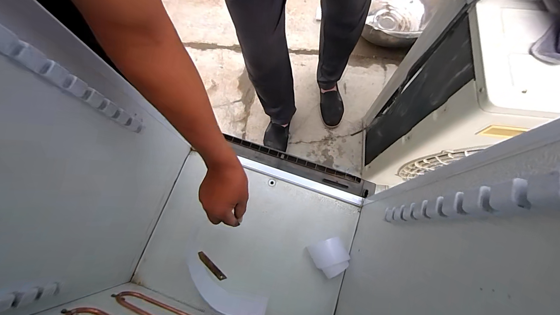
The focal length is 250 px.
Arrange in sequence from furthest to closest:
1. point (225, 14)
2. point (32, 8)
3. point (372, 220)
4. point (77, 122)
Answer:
point (225, 14), point (372, 220), point (77, 122), point (32, 8)

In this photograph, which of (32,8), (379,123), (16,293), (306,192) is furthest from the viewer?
(379,123)

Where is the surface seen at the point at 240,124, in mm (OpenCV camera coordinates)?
(-183, -150, 1160)

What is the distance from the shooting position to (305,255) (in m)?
0.654

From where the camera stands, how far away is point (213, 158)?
43.2cm

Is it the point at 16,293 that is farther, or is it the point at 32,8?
the point at 16,293

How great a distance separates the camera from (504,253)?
1.172ft

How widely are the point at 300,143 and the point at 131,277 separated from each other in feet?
2.516

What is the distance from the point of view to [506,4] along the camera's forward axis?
0.425 metres

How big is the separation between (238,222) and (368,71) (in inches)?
39.44

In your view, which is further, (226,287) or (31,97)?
(226,287)

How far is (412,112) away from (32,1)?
70.9 cm

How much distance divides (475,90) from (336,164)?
27.12 inches

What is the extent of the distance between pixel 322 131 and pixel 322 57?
0.317 metres

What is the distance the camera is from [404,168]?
726mm

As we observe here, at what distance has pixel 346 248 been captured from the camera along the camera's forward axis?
2.088ft

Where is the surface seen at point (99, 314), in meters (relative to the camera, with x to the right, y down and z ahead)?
(-0.341, 0.297, 0.473)

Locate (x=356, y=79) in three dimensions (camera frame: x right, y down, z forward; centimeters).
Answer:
(36.1, -37.0, 118.9)

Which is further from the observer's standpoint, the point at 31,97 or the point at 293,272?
the point at 293,272

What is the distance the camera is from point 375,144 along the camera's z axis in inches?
35.60

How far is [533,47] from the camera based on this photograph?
15.59 inches

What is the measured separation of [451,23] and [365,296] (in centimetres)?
58.8

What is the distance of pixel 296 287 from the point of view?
633 millimetres
